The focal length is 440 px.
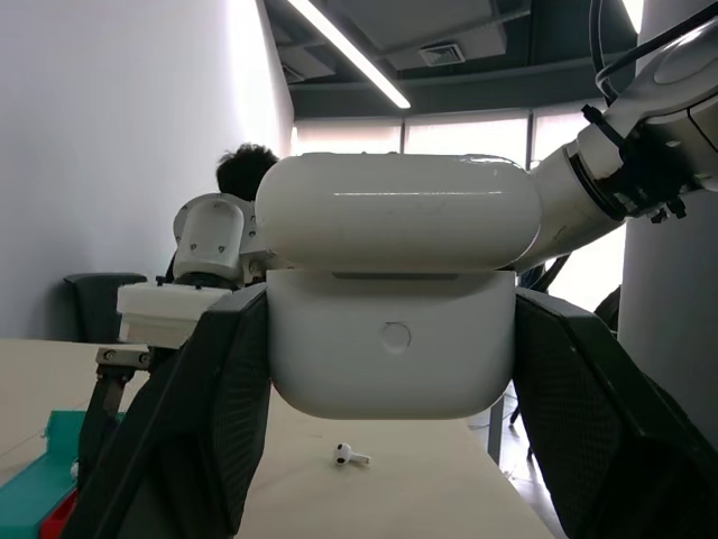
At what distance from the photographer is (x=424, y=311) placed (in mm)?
85

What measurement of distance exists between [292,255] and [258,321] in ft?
0.048

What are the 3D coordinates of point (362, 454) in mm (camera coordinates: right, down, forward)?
(4, 161, 390)

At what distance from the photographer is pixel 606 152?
0.277m

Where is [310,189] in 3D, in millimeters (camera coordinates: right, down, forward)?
(-8, -14, 75)

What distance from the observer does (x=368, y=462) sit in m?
0.372

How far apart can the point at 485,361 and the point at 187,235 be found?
0.241 metres

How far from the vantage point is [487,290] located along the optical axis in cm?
8.5

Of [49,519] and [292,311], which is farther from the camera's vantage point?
[49,519]

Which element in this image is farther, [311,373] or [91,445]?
[91,445]

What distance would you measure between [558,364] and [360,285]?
0.037m

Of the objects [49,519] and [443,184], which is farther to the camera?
[49,519]

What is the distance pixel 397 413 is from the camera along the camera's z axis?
0.086 metres

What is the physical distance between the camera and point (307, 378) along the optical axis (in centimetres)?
8.6

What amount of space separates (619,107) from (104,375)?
34.3 cm

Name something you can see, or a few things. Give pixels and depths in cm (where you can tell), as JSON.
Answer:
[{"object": "small glossy white rounded case", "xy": [393, 301], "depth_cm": 8.5}, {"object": "cream tabletop", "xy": [450, 466]}, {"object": "earbud", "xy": [350, 455], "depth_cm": 37.1}]

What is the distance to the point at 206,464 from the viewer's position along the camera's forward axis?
0.061 meters

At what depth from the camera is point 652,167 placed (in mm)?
268
